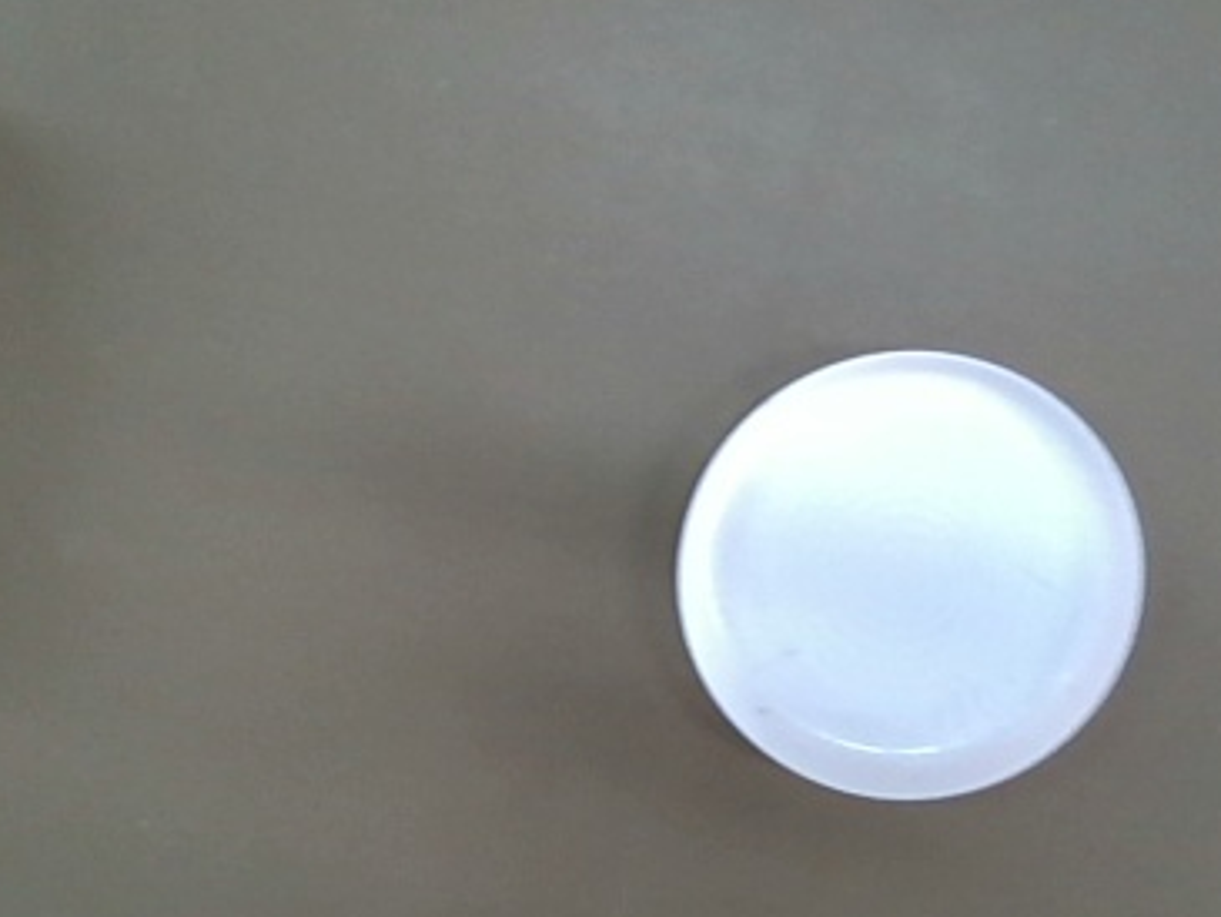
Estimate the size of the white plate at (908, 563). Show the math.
Physical span ≈ 18.8 cm
Edges: (677, 575), (1142, 575)
Span in pixels = 1142 − 677 = 465 px
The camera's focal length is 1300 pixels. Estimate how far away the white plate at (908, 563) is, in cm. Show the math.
Depth = focal length × physical span ÷ span in pixels = 1300 × 18.8 ÷ 465 = 52.6 cm
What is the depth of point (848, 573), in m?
0.535
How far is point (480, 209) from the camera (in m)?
0.525
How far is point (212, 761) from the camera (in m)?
0.573
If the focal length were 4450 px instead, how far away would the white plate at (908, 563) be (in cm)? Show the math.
Depth = focal length × physical span ÷ span in pixels = 4450 × 18.8 ÷ 465 = 179.9 cm
